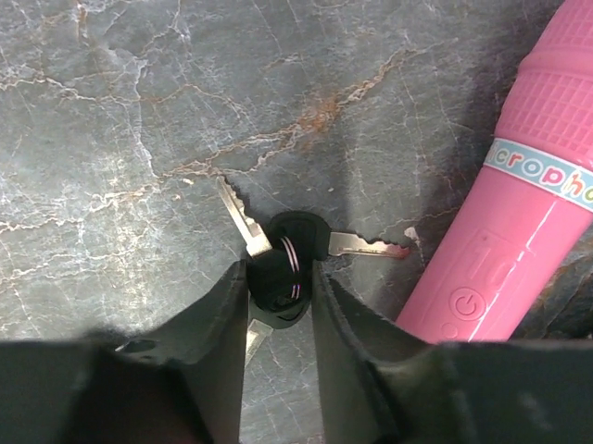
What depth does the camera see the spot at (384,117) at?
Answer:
Looks like 141 mm.
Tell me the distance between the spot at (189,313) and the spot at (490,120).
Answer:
About 121 mm apart.
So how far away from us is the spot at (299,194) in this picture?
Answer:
Its depth is about 146 mm.
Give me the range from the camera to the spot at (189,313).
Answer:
The spot at (189,313) sits about 93 mm away.
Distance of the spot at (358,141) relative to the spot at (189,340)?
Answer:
About 94 mm apart.
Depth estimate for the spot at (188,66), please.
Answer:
It's about 133 mm away.
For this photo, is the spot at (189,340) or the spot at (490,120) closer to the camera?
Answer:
The spot at (189,340), by the look of it.
